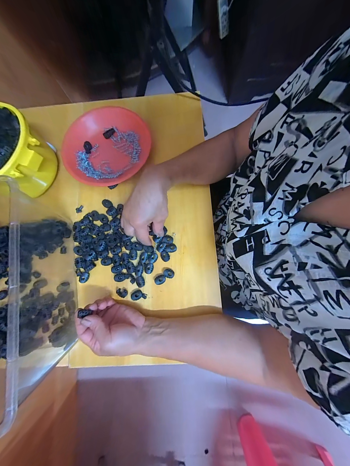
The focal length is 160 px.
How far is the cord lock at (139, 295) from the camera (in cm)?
31.0
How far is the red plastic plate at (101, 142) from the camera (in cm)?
36.2
